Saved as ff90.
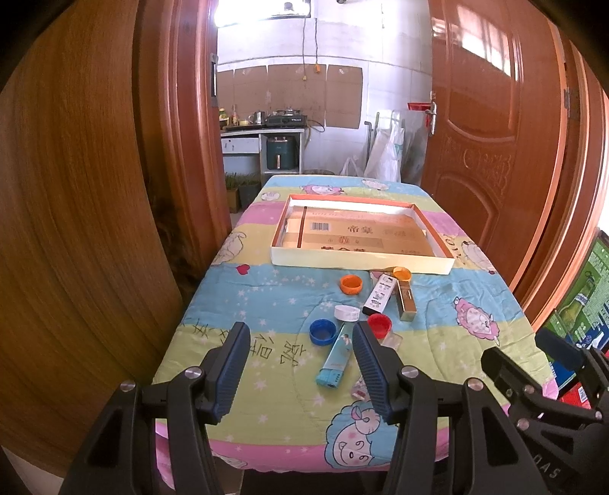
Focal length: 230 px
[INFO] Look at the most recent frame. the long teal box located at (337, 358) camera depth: 22.2 centimeters
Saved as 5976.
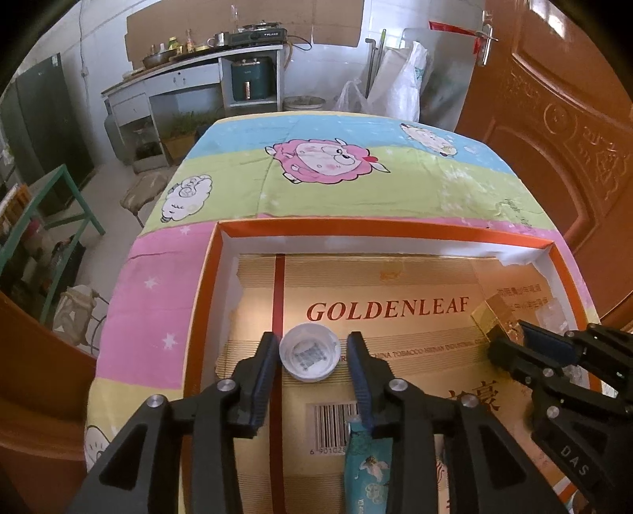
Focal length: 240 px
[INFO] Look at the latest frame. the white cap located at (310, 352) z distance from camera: 11.8 centimeters
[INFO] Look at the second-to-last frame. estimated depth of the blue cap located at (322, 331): 25.8 centimeters
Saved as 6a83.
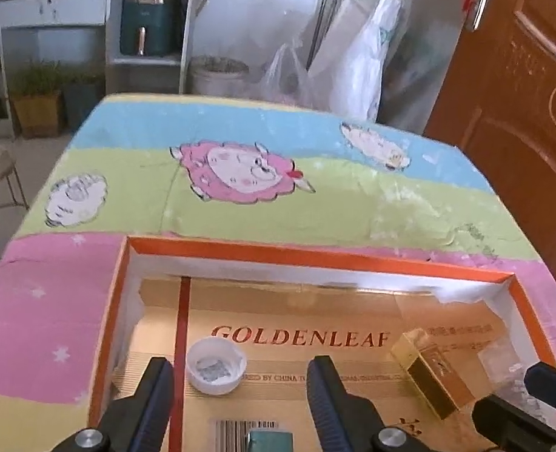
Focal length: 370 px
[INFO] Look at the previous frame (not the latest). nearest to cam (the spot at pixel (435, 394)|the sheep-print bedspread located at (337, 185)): the spot at pixel (435, 394)
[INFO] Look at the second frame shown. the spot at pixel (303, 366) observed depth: 11.5 centimeters
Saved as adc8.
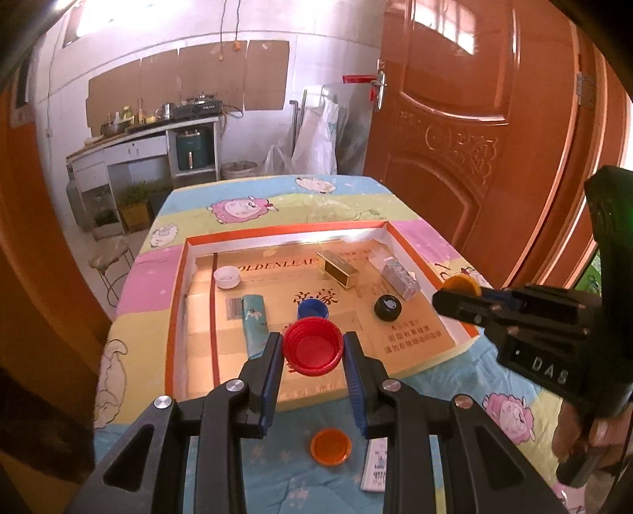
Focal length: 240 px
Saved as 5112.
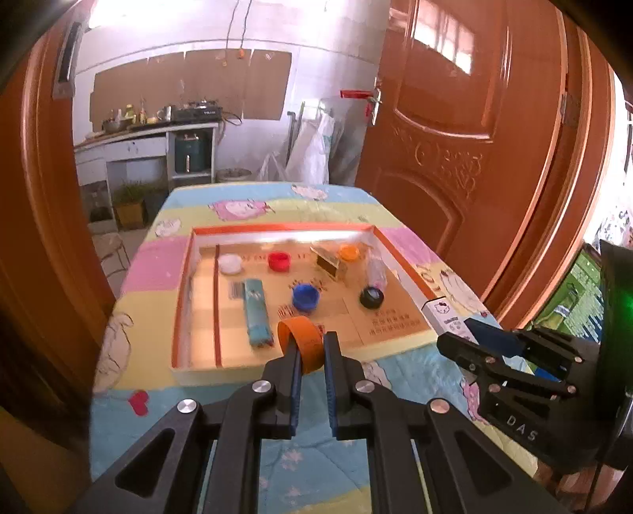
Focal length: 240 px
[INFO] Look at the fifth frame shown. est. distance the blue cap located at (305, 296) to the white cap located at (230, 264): 10.3 centimeters
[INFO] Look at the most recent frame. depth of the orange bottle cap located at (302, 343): 10.4 centimeters
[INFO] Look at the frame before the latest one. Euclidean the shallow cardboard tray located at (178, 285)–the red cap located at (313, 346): 19.0 centimeters
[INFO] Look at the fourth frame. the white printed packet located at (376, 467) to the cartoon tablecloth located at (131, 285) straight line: 34.1 centimeters
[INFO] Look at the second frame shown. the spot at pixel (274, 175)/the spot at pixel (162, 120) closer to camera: the spot at pixel (274, 175)
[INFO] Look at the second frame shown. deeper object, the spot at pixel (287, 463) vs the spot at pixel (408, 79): the spot at pixel (408, 79)
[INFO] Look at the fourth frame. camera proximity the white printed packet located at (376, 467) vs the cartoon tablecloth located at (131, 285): the white printed packet
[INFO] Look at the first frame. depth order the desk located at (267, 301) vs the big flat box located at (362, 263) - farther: the big flat box
